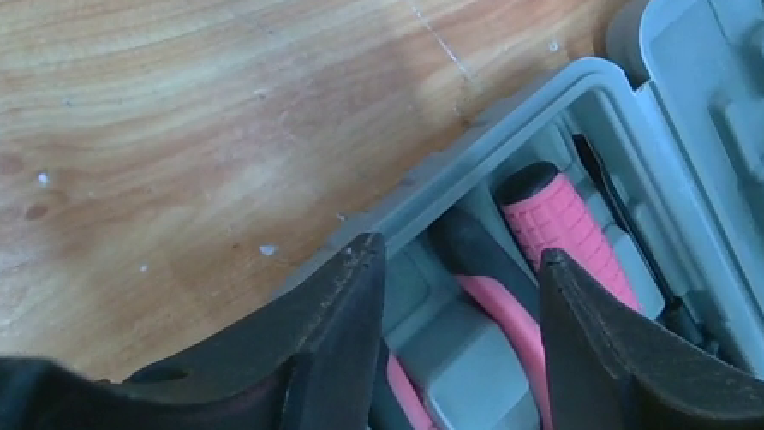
Query: Say how far the tool tip is from the tool case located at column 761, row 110.
Result: roughly 6.0 inches
